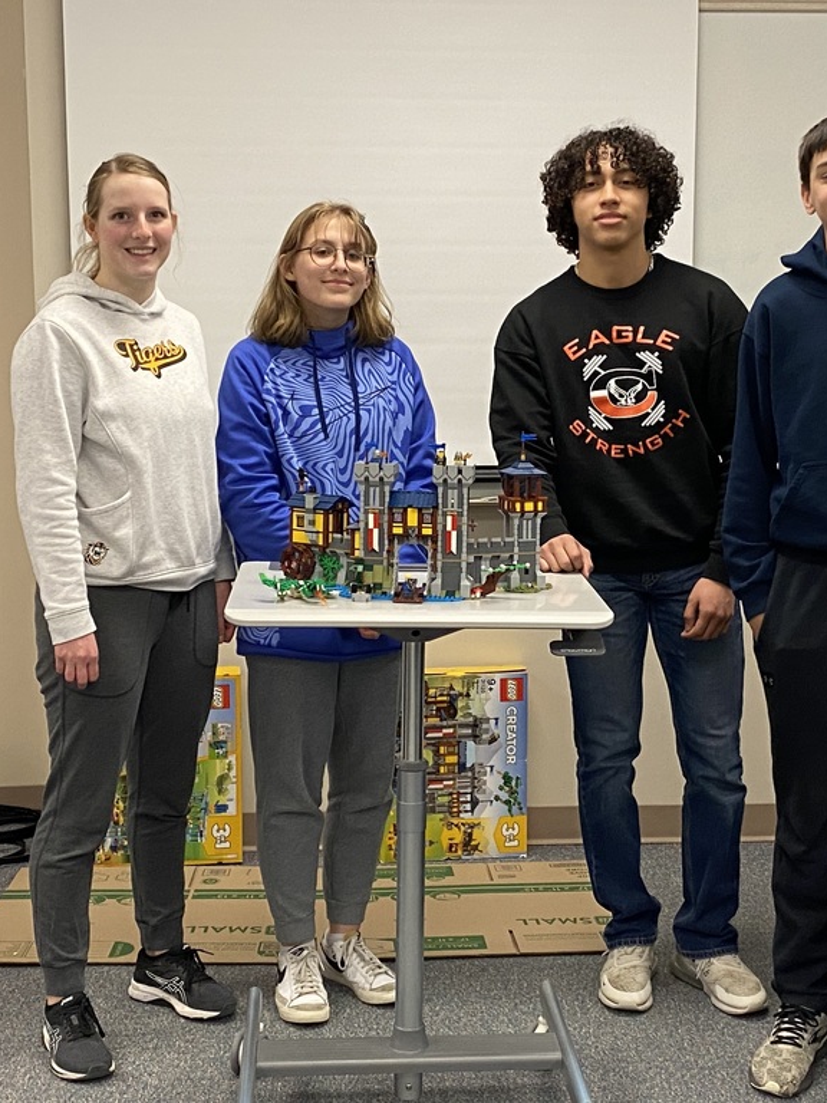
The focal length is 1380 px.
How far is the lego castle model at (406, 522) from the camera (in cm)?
202.1
